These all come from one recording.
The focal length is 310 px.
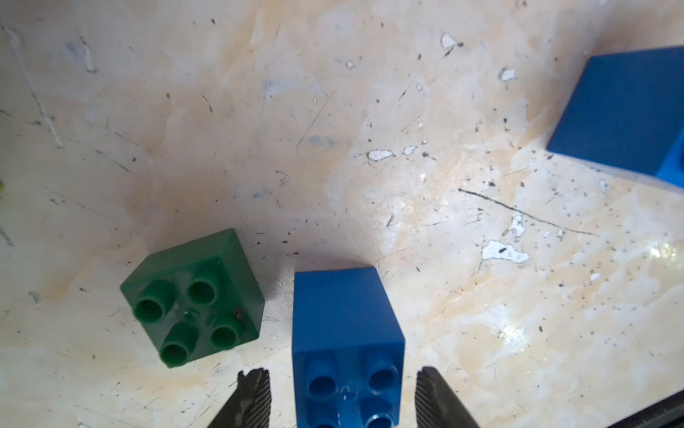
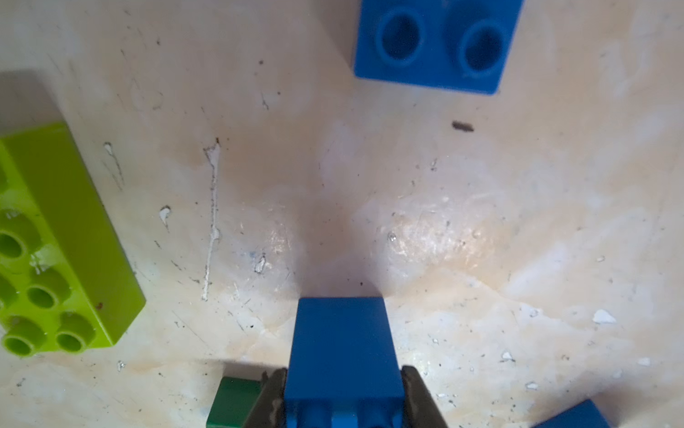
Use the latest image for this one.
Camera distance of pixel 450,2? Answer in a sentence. The camera is 59 millimeters from pixel 450,2.
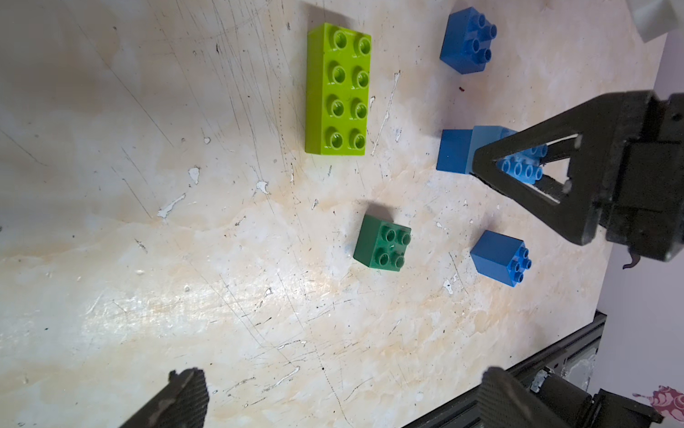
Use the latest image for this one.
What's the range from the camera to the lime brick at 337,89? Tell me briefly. 168 millimeters, roughly.
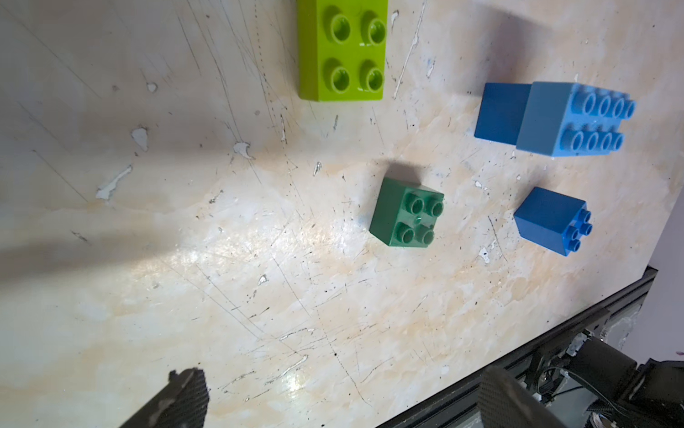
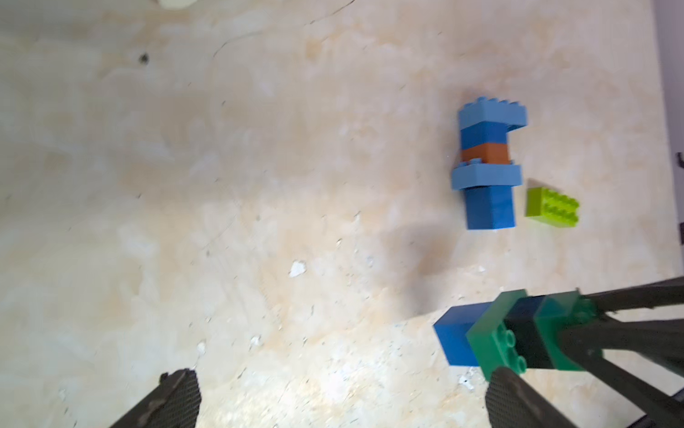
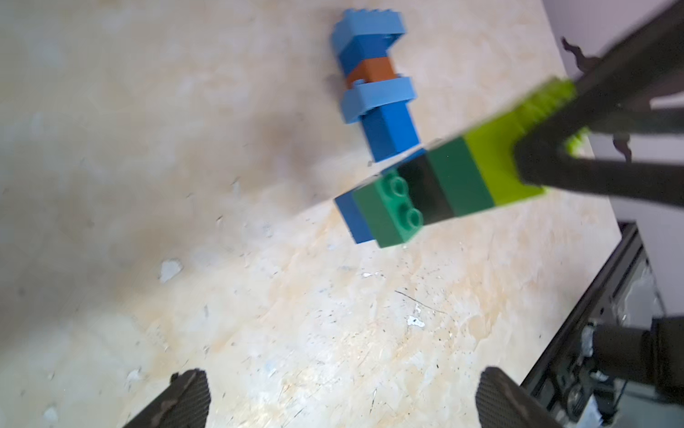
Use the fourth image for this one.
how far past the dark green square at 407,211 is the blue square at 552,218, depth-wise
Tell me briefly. Around 77 millimeters, I think.
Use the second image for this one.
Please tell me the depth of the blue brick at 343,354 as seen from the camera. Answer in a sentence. It's about 92 millimeters away.
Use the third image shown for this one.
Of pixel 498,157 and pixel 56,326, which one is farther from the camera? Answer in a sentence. My answer is pixel 498,157.
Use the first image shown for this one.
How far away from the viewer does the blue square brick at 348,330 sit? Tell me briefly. 89 millimeters, roughly.
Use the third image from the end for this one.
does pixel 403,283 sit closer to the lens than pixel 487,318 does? Yes.
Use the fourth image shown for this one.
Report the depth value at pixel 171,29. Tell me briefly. Maybe 104 millimeters.
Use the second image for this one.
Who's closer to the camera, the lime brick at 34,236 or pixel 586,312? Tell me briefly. Looks like the lime brick at 34,236.
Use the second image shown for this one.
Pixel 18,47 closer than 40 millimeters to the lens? No.
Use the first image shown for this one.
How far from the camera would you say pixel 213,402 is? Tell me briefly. About 131 millimeters from the camera.
